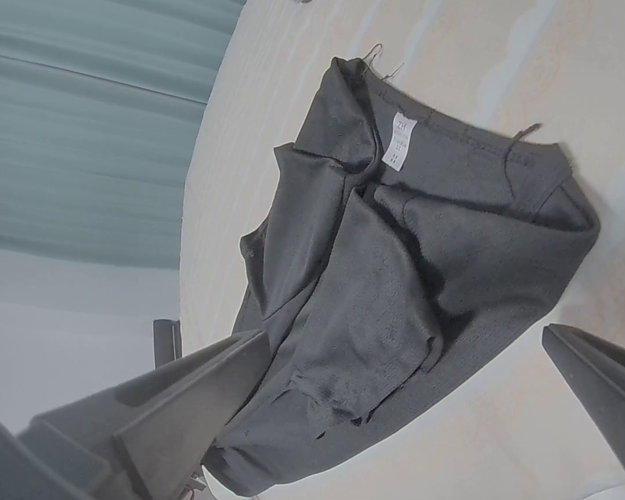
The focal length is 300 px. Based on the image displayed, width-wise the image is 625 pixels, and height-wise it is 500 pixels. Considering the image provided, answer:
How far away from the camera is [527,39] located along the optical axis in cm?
8.5

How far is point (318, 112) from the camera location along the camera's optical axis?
0.689ft

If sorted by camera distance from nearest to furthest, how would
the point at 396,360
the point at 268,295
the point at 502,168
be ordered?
the point at 502,168 < the point at 396,360 < the point at 268,295

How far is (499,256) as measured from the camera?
99mm

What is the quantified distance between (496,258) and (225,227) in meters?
0.508

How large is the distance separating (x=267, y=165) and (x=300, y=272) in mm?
188

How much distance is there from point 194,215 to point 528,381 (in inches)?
42.01

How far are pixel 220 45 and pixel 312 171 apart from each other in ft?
5.237

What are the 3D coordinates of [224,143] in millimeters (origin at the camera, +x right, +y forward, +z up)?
(-208, 670, 233)

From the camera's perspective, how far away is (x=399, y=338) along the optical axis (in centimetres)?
13.9

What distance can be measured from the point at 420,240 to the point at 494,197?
0.129 feet

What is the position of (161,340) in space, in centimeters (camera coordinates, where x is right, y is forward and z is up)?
(-121.7, 241.5, -73.5)

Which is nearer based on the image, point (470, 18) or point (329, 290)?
point (470, 18)

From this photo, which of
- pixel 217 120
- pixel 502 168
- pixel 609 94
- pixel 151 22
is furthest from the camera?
pixel 151 22

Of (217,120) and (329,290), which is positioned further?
(217,120)

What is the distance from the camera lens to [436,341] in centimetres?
12.5

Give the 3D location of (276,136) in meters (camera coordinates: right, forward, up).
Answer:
(-0.047, 0.352, 0.133)

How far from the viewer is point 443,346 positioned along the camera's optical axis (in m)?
0.124

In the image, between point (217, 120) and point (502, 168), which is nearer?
point (502, 168)

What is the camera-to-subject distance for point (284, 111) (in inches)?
13.29

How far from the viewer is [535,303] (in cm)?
9.0

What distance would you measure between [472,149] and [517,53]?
0.162 feet

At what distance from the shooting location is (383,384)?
0.154m
